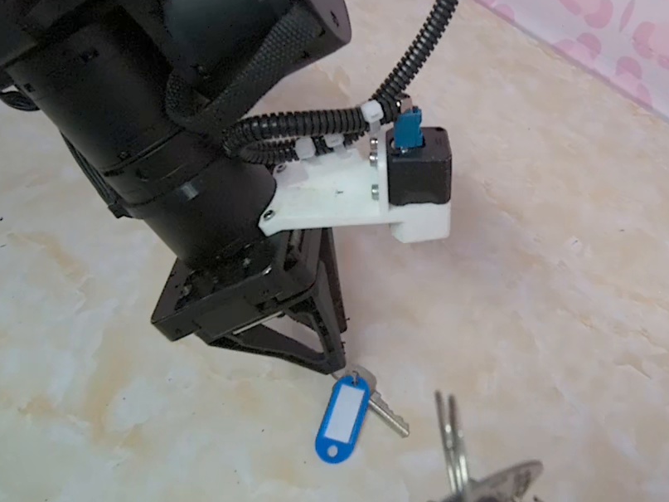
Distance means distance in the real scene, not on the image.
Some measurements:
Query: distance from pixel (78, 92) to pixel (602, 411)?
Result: Around 32.7 centimetres.
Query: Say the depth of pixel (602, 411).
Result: Around 34.1 centimetres.
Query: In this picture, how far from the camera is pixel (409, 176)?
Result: Around 25.9 centimetres.
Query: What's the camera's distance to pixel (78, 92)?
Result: Around 23.2 centimetres.
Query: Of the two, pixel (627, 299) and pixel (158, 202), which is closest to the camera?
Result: Pixel (158, 202).
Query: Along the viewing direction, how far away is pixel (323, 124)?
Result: Around 24.7 centimetres.
